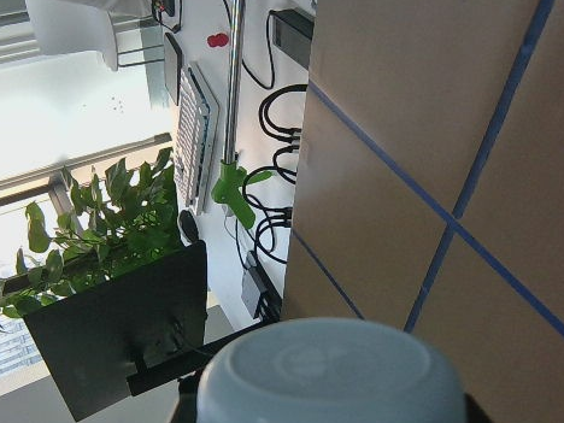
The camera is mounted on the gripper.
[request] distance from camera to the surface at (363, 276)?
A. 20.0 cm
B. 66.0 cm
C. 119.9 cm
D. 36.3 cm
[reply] B
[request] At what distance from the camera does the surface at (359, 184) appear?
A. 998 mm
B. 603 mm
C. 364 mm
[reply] B
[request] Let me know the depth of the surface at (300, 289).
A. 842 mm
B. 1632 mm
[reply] A
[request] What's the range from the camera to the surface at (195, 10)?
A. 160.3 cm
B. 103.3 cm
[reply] B
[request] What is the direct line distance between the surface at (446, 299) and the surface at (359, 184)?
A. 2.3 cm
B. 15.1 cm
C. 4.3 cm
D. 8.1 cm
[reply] B
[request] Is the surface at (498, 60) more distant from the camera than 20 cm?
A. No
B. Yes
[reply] B
